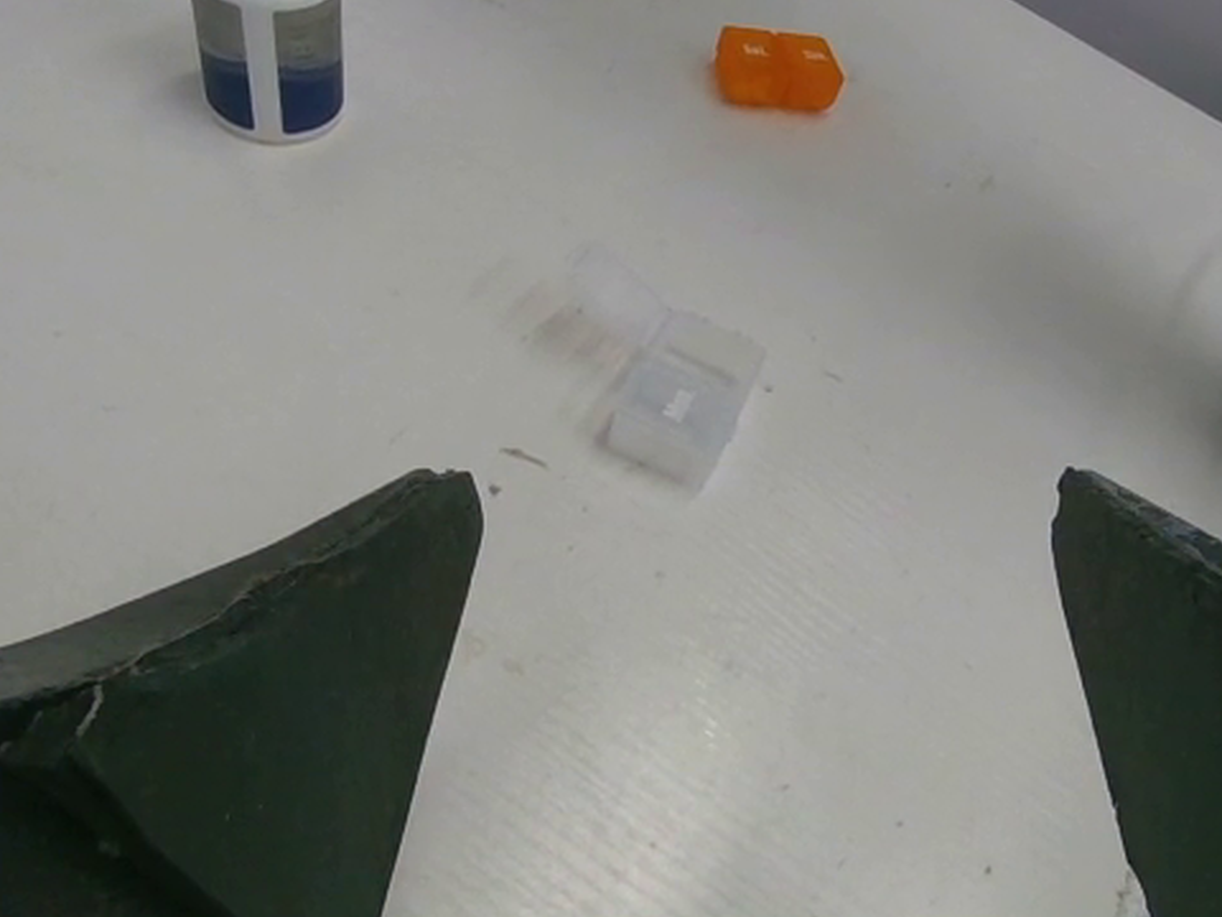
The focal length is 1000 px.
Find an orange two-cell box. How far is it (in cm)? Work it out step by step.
Position in the image: (765, 70)
Edge pixels: (715, 62), (844, 79)
Apparent size = sqrt((844 - 715)^2 + (79 - 62)^2) = 130 px
Actual size: about 6.4 cm
Distance = focal length * actual size / apparent size = 1000 * 6.4 / 130 = 49.2 cm
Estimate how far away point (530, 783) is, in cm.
27.1
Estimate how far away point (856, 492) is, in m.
0.365
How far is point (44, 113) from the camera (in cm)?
36.6
